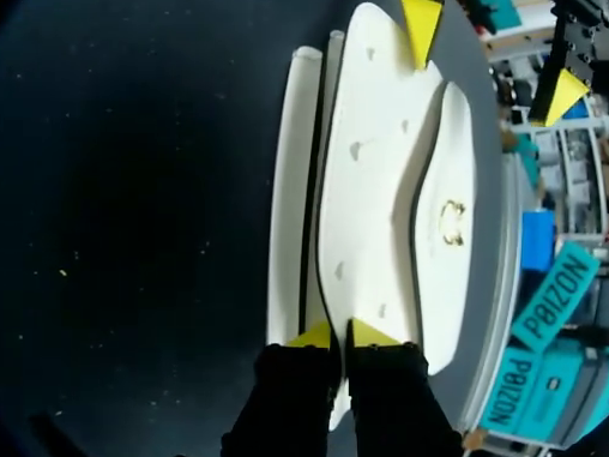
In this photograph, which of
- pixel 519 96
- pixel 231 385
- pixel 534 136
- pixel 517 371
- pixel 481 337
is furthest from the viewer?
pixel 534 136

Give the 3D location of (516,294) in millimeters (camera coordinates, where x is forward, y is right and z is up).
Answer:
(577, 655, -217)

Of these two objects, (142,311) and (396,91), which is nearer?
(142,311)

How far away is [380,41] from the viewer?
0.338ft

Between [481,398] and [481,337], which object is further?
[481,398]

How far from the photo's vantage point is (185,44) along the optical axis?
0.088 m

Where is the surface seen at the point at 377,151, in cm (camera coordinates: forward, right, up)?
(10.8, 3.2, 3.5)

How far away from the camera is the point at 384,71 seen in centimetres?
10.7

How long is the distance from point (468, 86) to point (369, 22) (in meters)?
0.309

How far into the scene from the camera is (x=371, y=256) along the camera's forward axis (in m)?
0.109

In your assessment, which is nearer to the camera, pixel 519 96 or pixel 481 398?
pixel 481 398

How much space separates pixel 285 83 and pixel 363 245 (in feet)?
0.310

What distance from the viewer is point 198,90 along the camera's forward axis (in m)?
0.096

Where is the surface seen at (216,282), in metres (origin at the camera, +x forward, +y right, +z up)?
(0.105, -0.039, -0.023)

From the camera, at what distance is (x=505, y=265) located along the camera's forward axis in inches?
24.18

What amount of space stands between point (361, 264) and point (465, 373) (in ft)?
1.267

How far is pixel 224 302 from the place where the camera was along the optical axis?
107 mm

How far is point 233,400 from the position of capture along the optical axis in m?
0.106

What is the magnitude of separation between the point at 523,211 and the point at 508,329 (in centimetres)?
39.6

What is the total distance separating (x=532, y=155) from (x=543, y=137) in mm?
606

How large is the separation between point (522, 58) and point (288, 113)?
12.337 ft

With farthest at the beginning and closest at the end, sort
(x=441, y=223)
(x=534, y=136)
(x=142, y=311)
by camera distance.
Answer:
(x=534, y=136), (x=441, y=223), (x=142, y=311)

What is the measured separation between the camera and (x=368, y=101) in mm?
103
